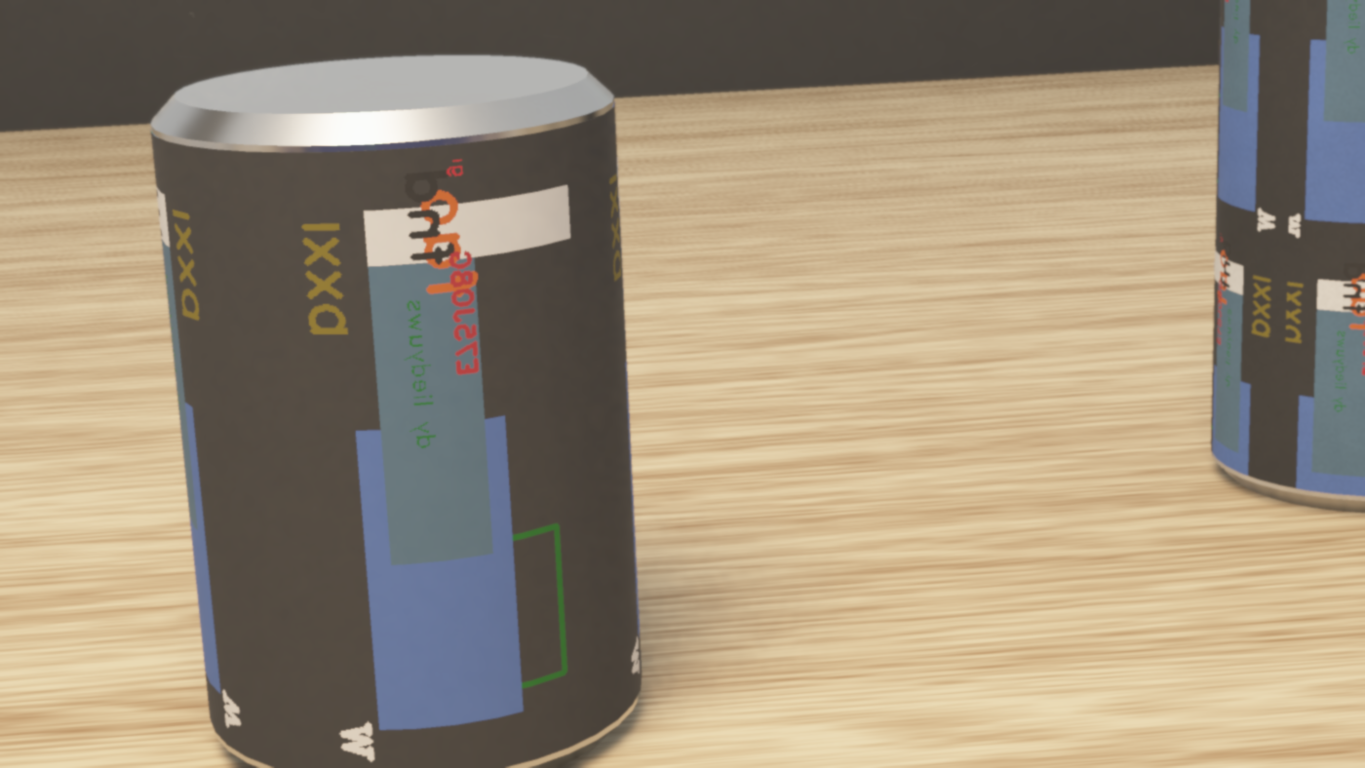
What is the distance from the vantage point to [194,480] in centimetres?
37.0

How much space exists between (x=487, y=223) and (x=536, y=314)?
1.7 cm

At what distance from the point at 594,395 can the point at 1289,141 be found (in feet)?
0.59

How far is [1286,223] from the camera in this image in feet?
1.55

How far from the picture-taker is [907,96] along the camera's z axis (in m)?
1.08

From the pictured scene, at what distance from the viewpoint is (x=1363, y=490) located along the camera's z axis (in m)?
0.48

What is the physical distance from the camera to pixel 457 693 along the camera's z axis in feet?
1.18

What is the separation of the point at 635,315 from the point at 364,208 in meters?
0.34

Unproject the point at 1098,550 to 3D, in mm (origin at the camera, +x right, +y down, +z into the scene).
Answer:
(84, 34, 468)

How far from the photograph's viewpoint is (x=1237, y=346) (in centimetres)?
49.1

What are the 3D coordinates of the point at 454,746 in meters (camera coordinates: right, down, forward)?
(-0.036, 0.057, 0.362)

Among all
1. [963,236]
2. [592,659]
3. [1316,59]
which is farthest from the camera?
[963,236]

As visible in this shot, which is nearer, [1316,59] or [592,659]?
[592,659]

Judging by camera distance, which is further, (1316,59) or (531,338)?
(1316,59)

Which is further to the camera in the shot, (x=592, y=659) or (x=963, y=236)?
(x=963, y=236)

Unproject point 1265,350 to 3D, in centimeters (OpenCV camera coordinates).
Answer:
(12.2, -0.7, 48.3)

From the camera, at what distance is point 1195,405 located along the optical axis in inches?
22.25

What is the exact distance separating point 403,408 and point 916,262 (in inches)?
16.04

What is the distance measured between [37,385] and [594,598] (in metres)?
0.31

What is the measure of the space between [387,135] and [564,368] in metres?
0.05

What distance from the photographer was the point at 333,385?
346mm

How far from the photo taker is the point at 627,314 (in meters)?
0.68

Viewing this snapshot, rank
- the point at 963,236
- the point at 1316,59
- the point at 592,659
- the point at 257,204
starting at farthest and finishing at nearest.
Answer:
the point at 963,236 > the point at 1316,59 > the point at 592,659 > the point at 257,204
